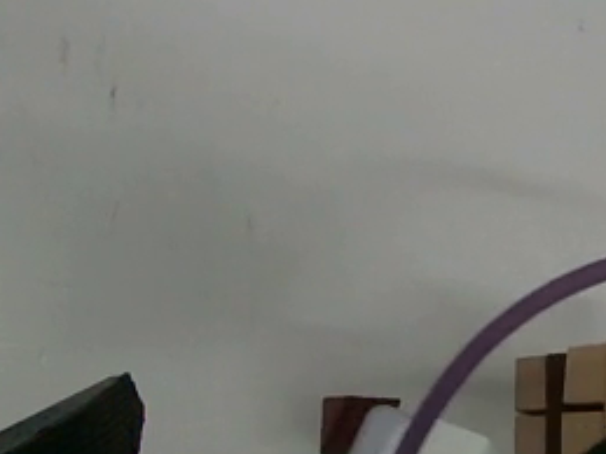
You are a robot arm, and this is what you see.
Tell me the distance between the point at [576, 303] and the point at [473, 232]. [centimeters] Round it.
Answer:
Roughly 8 centimeters.
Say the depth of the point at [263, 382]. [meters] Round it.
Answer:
Roughly 0.44 meters from the viewpoint.
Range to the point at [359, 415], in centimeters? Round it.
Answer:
Depth: 44 centimeters.
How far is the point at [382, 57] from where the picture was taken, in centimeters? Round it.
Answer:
50 centimeters from the camera.
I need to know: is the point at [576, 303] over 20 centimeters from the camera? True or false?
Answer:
True.
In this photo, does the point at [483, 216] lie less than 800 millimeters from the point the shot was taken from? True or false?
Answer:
True.
